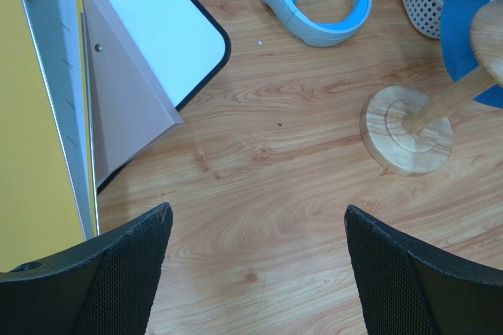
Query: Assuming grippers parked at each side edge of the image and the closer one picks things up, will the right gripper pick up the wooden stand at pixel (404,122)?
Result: Yes
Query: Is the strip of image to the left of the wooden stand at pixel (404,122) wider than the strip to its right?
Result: Yes
